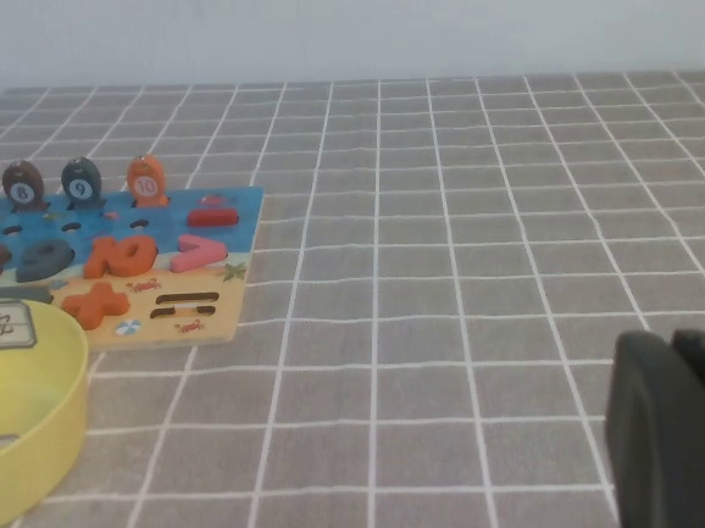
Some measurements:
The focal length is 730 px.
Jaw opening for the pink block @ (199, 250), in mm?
28
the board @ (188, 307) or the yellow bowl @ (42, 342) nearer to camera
yellow bowl
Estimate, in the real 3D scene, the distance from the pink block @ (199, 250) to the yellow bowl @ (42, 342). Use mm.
119
